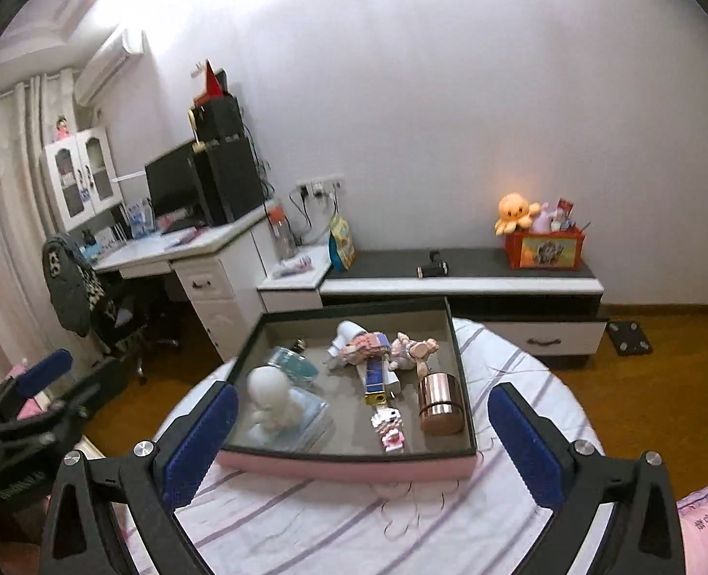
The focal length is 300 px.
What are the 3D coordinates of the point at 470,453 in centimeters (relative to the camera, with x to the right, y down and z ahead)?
(9.7, 13.8, 20.8)

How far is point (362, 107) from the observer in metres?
1.143

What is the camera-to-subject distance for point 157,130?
1.432 metres

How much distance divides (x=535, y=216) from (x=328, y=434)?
3.720 feet

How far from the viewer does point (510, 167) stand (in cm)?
109.8

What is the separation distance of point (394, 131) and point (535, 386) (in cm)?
118.0

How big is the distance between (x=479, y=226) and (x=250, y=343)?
3.893 ft

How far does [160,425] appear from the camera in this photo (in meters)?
1.190

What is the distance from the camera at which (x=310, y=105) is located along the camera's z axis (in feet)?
3.899

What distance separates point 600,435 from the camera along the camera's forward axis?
2.415 feet

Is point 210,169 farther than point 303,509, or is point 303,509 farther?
point 210,169

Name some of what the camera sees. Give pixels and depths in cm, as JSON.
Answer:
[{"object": "tray", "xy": [347, 468], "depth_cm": 23.1}, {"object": "copper cup", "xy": [441, 402], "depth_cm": 26.8}]

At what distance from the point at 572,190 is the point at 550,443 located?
144.1 centimetres

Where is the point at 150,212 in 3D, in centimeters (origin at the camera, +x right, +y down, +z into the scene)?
(-146.4, -55.3, 174.6)

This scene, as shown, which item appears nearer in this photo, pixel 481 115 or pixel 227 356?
pixel 481 115

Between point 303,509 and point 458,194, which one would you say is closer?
point 303,509

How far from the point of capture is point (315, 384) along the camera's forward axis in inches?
14.94

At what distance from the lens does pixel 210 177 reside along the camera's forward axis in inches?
44.65
